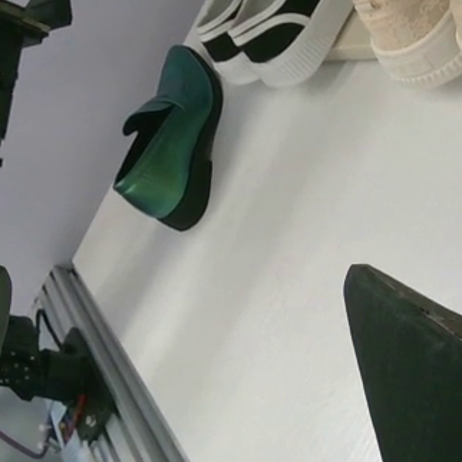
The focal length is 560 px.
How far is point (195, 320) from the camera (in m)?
0.617
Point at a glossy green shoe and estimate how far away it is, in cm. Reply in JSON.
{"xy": [164, 177], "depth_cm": 67.1}
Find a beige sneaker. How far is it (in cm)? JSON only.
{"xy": [402, 0], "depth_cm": 38.5}
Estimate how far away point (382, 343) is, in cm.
12.3
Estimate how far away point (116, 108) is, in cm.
97.7
